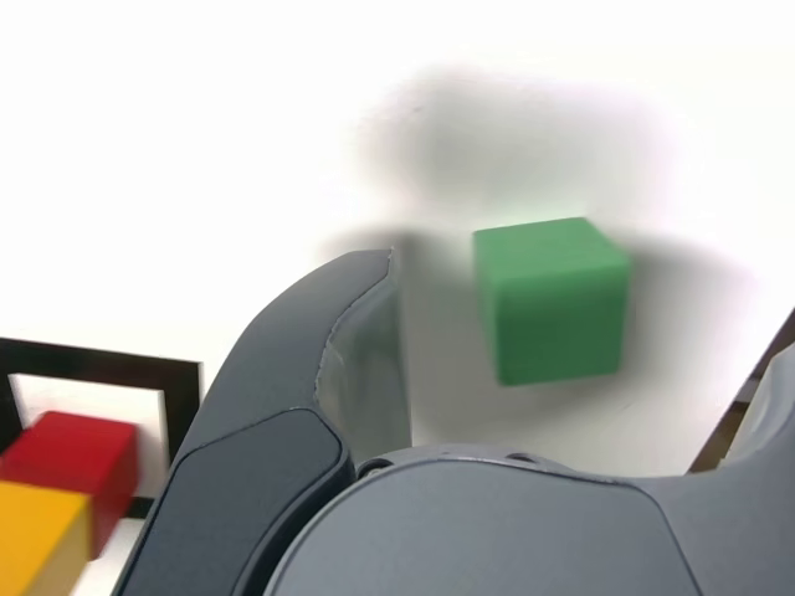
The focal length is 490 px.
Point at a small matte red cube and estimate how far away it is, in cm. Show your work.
Position in the image: (81, 453)
Edge pixels: (35, 425), (128, 504)
Size in the image = √((128 − 35)² + (504 − 425)²) = 122 px
Real size ≈ 5.2 cm
Depth = focal length × real size ÷ size in the image = 490 × 5.2 ÷ 122 = 20.9 cm
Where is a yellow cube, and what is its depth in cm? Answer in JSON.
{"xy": [45, 533], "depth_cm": 16.5}
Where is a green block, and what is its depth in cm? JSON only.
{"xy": [553, 278], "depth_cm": 14.1}
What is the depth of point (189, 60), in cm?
14.7
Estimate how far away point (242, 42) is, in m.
0.14
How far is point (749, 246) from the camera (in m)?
0.18
